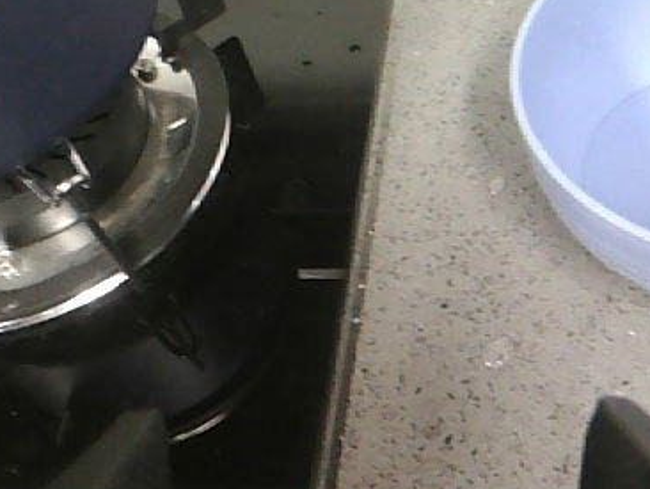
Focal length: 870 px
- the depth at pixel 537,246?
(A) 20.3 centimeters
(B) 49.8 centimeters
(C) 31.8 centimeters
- C
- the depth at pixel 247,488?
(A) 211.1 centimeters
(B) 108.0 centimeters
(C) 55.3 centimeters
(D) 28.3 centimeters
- D
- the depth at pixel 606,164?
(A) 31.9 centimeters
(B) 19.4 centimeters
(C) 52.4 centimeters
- A
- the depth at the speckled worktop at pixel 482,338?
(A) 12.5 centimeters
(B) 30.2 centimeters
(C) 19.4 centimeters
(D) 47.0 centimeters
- B
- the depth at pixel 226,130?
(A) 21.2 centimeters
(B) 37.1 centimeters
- B
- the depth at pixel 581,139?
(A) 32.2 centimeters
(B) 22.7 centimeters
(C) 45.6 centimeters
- A
